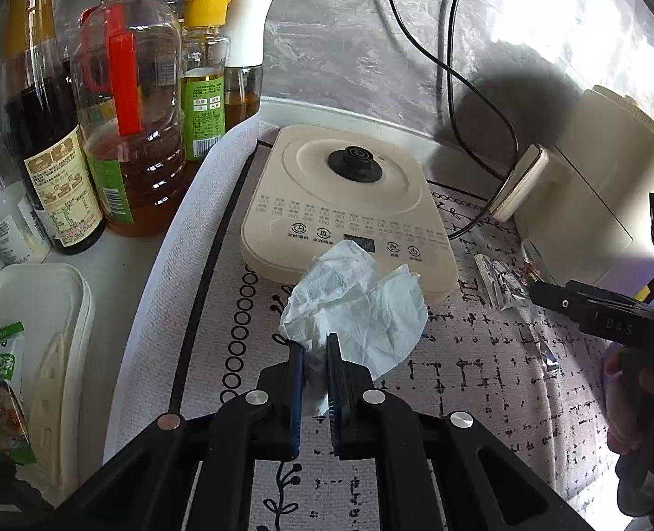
(1) is the camera less than 21 centimetres away from pixel (288,496)
(yes/no)
Solution: Yes.
(2) In terms of depth, which comes first from the camera: pixel (514,227) or pixel (377,306)?
Solution: Pixel (377,306).
(3) Which lies at a shorter distance from the camera: pixel (504,218) or pixel (113,188)?
Solution: Pixel (113,188).
(4) Is pixel (264,239) farther from the camera than pixel (237,137)? (yes/no)
Solution: No.
(5) Give me the direct distance from pixel (514,227) to pixel (113,188). Don't use digits.
Solution: Forty-six centimetres.
(6) How long would a straight line from pixel (264,239) to pixel (288,496) be? Don't use digits.
Solution: Sixteen centimetres.
